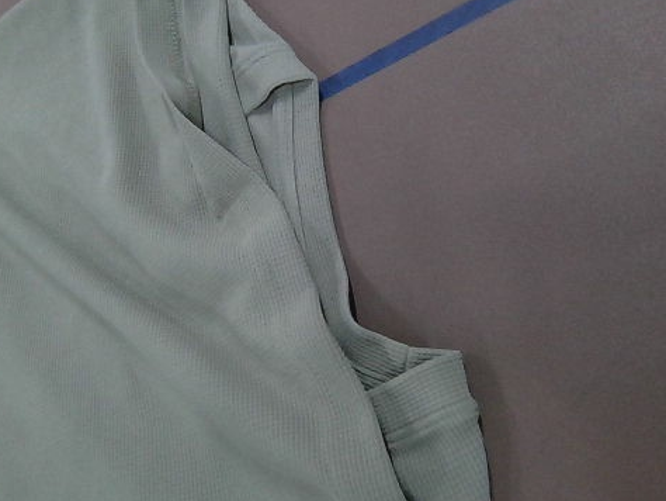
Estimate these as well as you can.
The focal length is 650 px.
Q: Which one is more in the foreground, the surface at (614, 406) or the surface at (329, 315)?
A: surface at (614, 406)
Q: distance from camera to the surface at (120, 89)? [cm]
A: 36.4
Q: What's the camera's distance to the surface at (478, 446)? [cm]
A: 23.4
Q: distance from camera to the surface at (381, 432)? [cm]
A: 25.4
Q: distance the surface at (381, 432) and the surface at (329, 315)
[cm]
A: 5.2
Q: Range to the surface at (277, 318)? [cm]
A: 27.4
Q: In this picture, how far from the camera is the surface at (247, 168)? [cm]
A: 30.4
